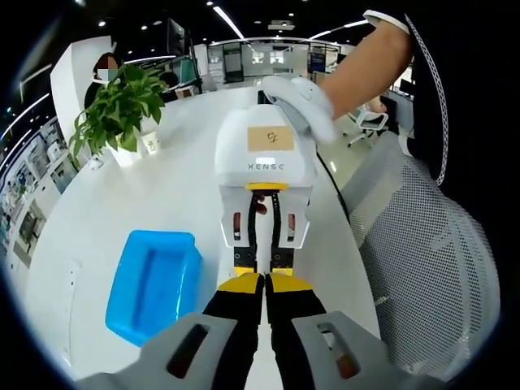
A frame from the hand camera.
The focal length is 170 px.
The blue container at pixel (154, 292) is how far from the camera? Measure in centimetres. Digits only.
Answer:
18.9
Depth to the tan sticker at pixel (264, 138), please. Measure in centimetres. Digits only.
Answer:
8.7
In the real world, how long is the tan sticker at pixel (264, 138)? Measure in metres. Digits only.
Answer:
0.024
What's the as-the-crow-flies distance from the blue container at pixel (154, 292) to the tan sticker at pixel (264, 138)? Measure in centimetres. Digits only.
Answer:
26.0
